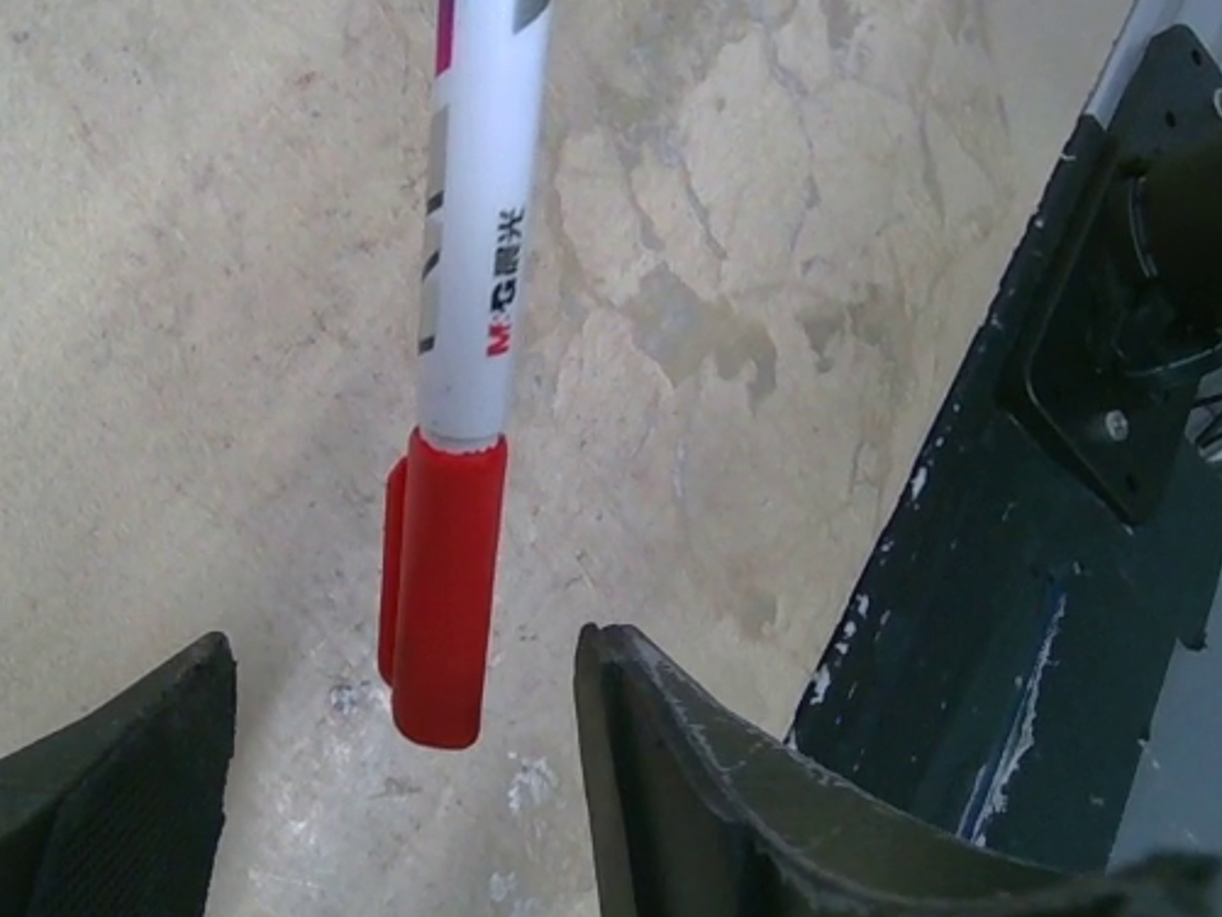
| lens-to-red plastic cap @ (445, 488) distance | 0.111 m |
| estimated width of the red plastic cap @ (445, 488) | 0.012 m |
